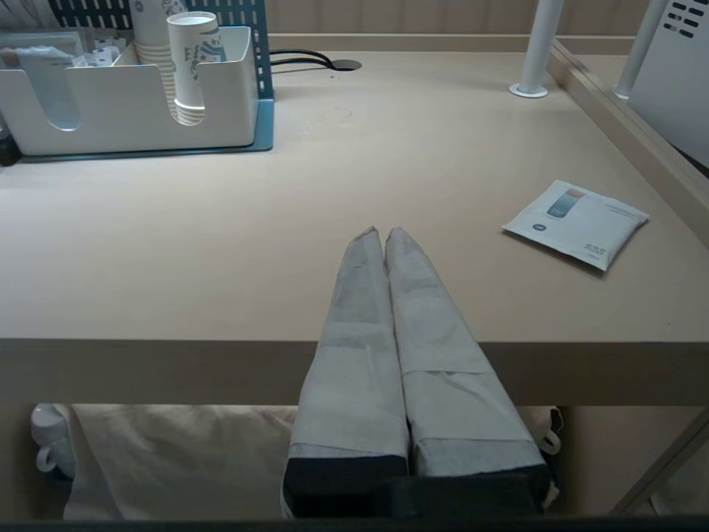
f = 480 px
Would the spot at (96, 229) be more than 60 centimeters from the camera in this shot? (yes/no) No
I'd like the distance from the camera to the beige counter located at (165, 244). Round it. 44 centimeters
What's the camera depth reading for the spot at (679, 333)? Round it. 37 centimeters
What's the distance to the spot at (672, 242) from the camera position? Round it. 46 centimeters
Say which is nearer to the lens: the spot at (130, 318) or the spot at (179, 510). The spot at (130, 318)
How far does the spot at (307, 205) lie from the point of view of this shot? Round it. 49 centimeters
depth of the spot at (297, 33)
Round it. 85 centimeters
